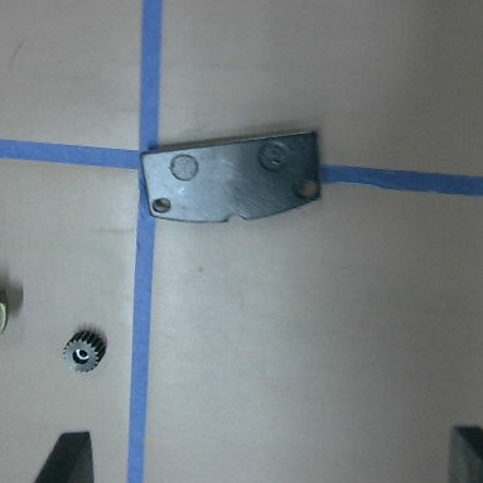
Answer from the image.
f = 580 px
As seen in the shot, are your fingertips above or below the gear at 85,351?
below
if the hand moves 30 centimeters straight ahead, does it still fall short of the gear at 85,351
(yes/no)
no
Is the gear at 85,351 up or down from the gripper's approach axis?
down
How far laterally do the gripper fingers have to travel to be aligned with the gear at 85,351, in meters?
0.091 left
